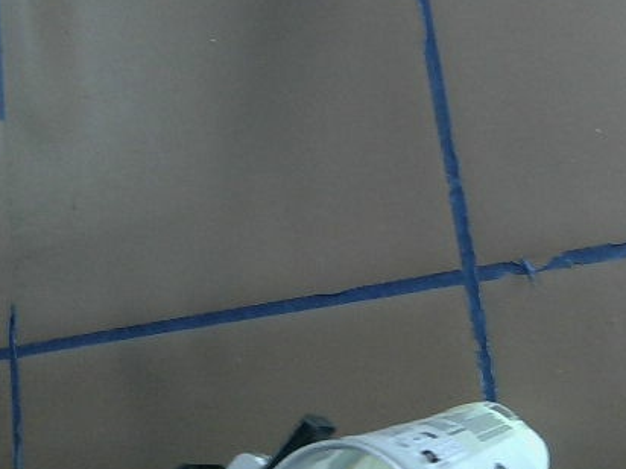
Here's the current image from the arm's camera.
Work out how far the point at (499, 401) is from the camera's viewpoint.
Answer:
43.0 cm
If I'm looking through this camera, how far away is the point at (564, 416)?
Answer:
41.1 cm
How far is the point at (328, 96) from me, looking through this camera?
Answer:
51.0 cm
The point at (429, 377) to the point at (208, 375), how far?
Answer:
17.1 cm
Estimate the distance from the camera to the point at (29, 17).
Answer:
65.8 cm
